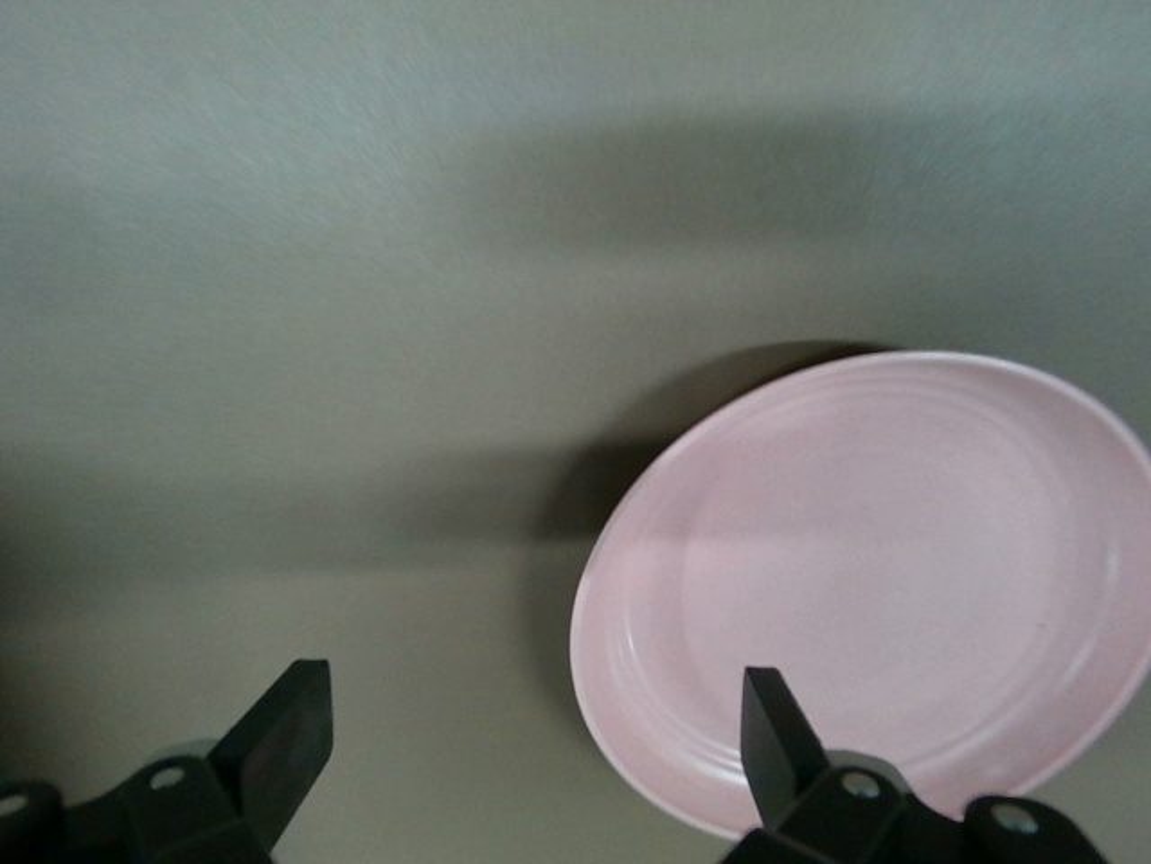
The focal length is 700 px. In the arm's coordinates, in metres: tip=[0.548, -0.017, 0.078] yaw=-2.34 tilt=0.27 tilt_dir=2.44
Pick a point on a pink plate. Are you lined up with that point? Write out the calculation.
Pink plate: pixel (909, 530)
Spot straight below the gripper: (545, 539)
Error right in the picture ≈ 0.126 m
Error up in the picture ≈ 0.001 m
Picture right, in the arm's axes = (cos(yaw), sin(yaw)) = (cos(-2.34), sin(-2.34)) = (-0.696, -0.718)
Picture up, in the arm's axes = (-sin(yaw), cos(yaw)) = (0.718, -0.696)
Move = error right · picture right + error up · picture up = 0.126 · (-0.696, -0.718) + 0.001 · (0.718, -0.696) = (-0.087, -0.091) m
Goal = tip + move = (0.548, -0.017) + (-0.087, -0.091) = (0.461, -0.108) m
Distance to move = √((-0.087)² + (-0.091)²) = 0.126 m
Lined up (within 0.02 m)? 0.126 ≥ 0.02, so no
